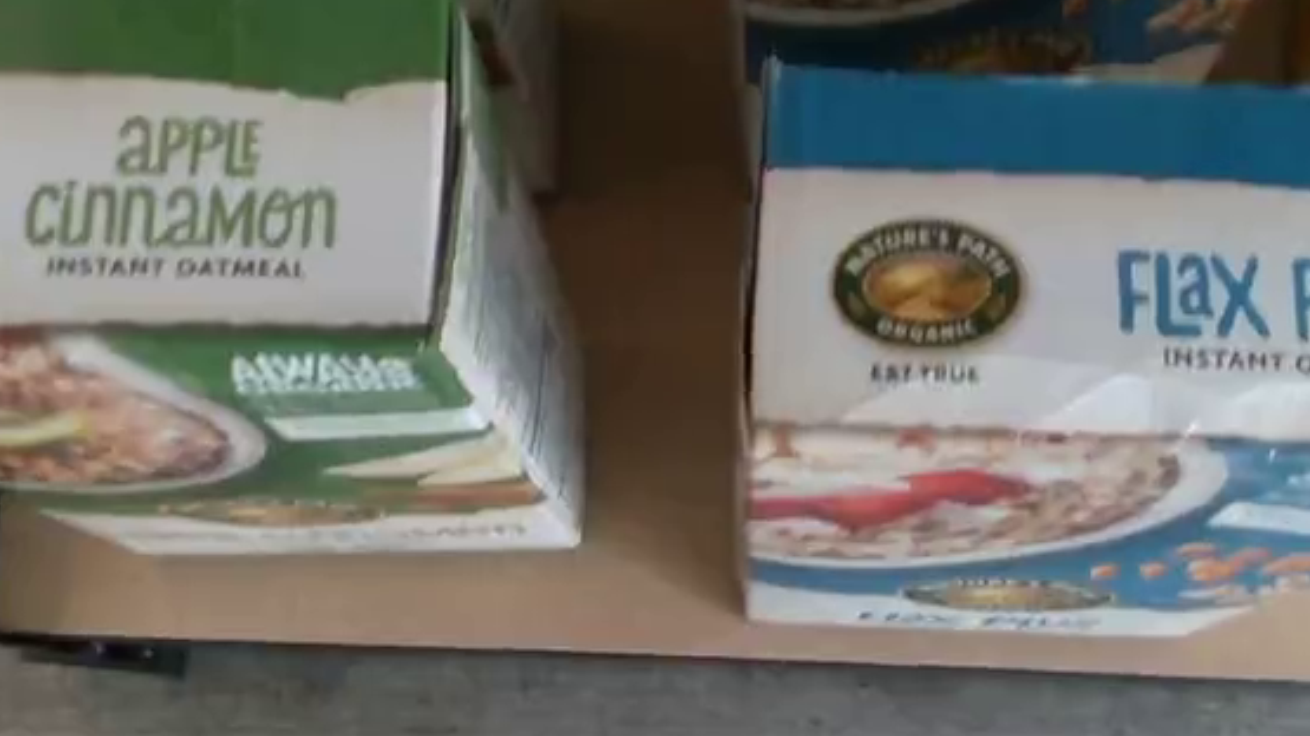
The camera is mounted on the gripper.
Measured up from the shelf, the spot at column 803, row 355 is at 205 mm.
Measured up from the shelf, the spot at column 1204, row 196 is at 205 mm.
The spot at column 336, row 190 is 203 mm above the shelf.
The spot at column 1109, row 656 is 0 mm above the shelf.
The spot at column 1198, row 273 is 207 mm above the shelf.
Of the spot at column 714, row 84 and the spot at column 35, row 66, the spot at column 35, row 66 is higher.
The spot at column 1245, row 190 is 205 mm above the shelf.
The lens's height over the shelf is 418 mm.
